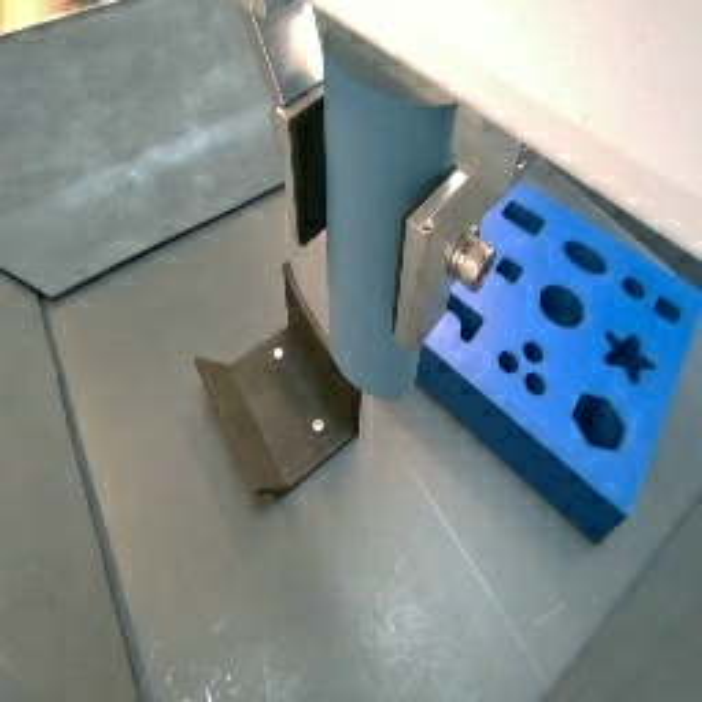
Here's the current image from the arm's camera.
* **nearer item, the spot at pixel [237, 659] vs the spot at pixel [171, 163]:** the spot at pixel [237, 659]
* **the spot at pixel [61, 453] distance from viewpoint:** 37.3 centimeters
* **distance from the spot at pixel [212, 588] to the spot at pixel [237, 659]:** 4.6 centimeters
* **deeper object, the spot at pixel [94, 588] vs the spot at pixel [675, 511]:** the spot at pixel [675, 511]
